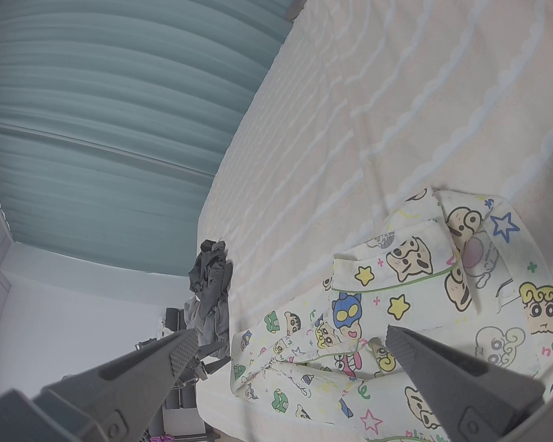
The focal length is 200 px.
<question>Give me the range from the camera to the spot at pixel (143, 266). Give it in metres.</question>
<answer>approximately 2.36 m</answer>
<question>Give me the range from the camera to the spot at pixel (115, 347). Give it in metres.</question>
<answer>approximately 1.67 m</answer>
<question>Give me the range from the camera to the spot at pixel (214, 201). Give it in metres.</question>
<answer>approximately 1.23 m</answer>
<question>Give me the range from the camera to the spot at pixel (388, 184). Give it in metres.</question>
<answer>approximately 0.23 m</answer>
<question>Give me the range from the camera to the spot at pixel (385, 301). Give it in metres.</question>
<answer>approximately 0.17 m</answer>
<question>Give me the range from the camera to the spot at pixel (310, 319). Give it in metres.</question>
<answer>approximately 0.29 m</answer>
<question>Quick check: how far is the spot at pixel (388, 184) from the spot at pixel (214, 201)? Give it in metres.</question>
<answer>approximately 1.14 m</answer>
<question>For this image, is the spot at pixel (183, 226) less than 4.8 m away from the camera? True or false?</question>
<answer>true</answer>
